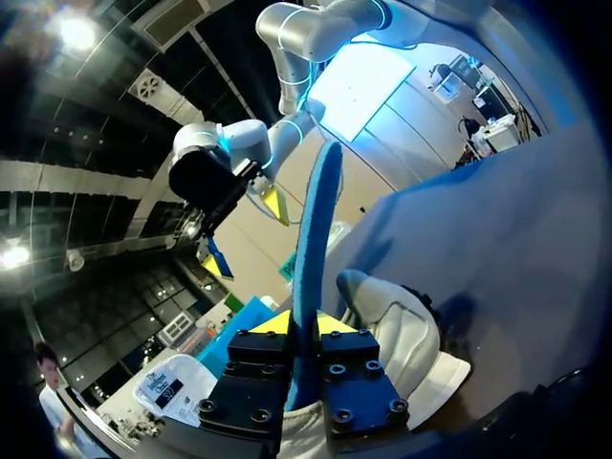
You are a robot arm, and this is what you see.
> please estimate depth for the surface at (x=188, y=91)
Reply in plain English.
Looks like 2.79 metres.
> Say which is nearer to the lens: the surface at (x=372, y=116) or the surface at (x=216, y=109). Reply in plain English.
I'd say the surface at (x=372, y=116).
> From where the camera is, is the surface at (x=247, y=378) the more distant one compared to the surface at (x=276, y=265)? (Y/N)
N
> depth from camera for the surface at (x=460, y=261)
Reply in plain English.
Approximately 0.19 metres.
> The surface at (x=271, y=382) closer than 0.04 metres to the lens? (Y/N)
N
